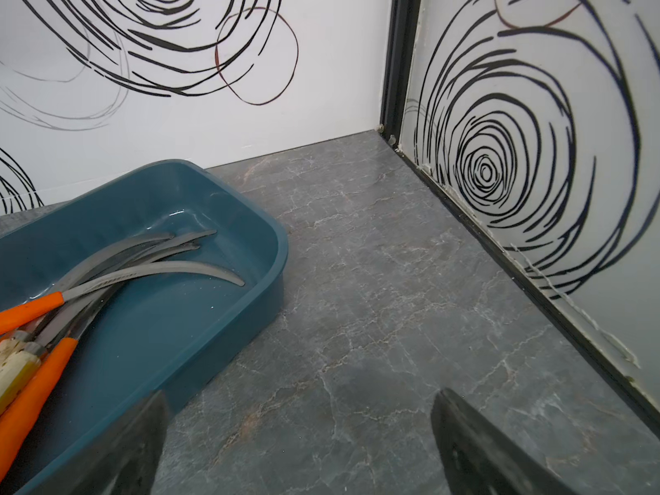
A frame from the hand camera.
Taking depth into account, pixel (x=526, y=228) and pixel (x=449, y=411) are 296 mm apart.
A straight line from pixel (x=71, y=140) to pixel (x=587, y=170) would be 630 mm long.
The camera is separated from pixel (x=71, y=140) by 385 mm.
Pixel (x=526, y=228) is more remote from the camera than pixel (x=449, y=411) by 232 mm.
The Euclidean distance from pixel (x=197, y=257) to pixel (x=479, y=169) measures 353 mm.
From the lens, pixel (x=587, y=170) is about 254 mm away.
